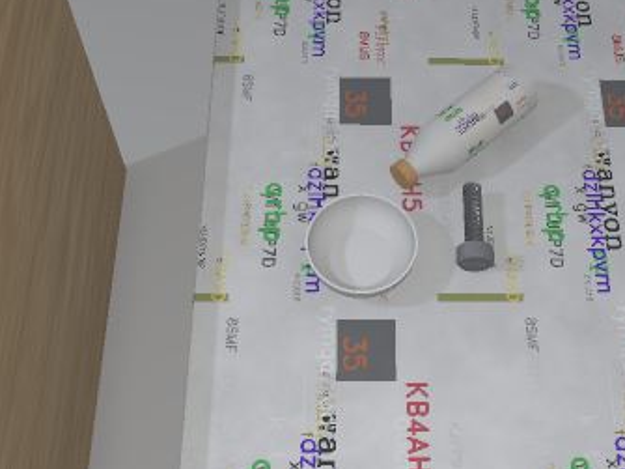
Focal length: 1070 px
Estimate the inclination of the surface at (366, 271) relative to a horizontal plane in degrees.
0°
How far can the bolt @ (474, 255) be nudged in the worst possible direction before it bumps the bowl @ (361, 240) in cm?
4.1 centimeters
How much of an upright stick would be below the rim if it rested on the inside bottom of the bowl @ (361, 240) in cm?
3.4 centimeters
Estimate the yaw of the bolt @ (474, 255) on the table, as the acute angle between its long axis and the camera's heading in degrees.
5°
